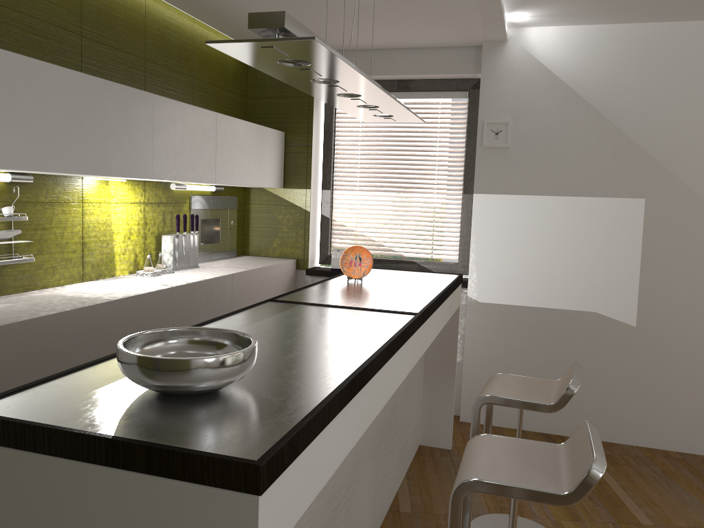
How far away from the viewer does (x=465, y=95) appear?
14.7ft

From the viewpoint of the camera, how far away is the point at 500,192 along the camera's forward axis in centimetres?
420

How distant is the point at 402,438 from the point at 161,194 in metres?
2.06

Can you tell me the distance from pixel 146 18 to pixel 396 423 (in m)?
2.68

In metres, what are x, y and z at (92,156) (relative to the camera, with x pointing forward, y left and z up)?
(2.69, 1.15, 0.48)

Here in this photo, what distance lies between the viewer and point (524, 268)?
13.8 ft

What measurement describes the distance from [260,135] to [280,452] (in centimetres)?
349

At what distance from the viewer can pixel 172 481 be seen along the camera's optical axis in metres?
1.06

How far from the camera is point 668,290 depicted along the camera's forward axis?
13.0 feet

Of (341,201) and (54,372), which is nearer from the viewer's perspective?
(54,372)

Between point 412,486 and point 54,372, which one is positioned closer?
point 54,372

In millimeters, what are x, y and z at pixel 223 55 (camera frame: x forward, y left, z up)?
(4393, 924, 1503)

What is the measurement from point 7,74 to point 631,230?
3.58 metres

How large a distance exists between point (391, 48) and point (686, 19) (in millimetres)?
1899

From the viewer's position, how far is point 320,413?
1.27 meters

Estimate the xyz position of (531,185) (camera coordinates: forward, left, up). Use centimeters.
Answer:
(414, -122, 53)

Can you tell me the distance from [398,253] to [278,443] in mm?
3723

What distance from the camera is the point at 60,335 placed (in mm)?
2410

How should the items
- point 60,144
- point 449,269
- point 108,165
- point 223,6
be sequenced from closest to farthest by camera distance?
point 60,144 → point 108,165 → point 223,6 → point 449,269

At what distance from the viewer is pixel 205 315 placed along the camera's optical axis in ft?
11.4

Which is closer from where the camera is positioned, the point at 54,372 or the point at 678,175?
the point at 54,372

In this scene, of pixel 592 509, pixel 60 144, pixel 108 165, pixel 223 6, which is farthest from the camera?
pixel 223 6

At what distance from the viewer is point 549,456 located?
2.05 meters
